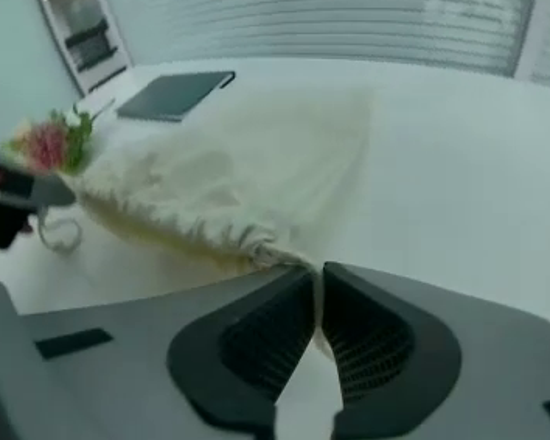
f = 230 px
**is point (379, 160) behind point (387, 73) depth-wise
A) No
B) Yes**
A

**Find the depth of point (135, 2).
A) 272 millimeters
B) 448 millimeters
C) 736 millimeters
D) 1211 millimeters**
B

**Give me the depth of point (356, 128).
A) 467 millimeters
B) 231 millimeters**
B

**Next, the distance between point (387, 73) and point (135, 2).
A) 724 millimeters
B) 1442 millimeters**
A

**If I'm looking through this camera, how far away is point (181, 2)?
A) 216 millimeters
B) 63 millimeters
C) 398 millimeters
D) 117 millimeters**
C

**Any idea how far point (289, 136) is from point (181, 2)?
A) 75 millimeters
B) 511 millimeters
C) 142 millimeters
D) 270 millimeters**
B

**Range to point (511, 83)?
A) 206 millimeters
B) 1707 millimeters
C) 843 millimeters
D) 417 millimeters**
A

